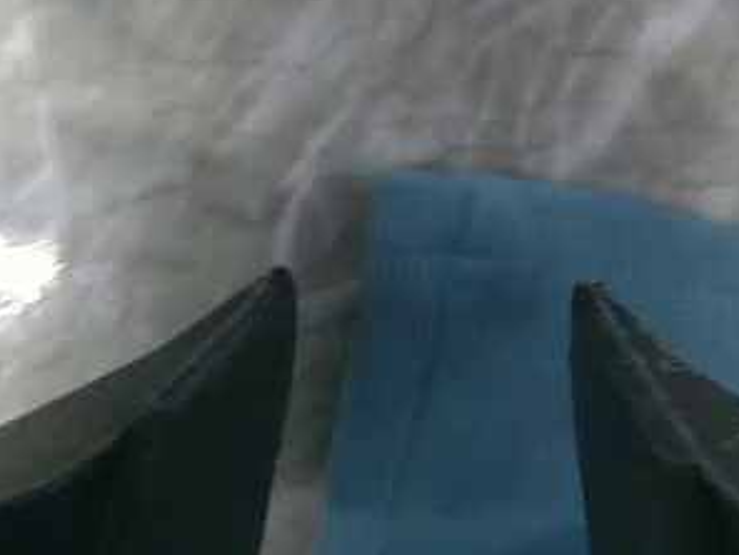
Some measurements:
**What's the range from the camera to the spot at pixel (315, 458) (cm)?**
16.6cm.

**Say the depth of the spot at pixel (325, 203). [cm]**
The spot at pixel (325, 203) sits about 15.2cm away.

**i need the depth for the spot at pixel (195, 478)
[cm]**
Roughly 10.2cm from the viewpoint.

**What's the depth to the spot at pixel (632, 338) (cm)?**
11.6cm from the camera.

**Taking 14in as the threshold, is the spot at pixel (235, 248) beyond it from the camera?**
no

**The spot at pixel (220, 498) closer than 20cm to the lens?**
yes

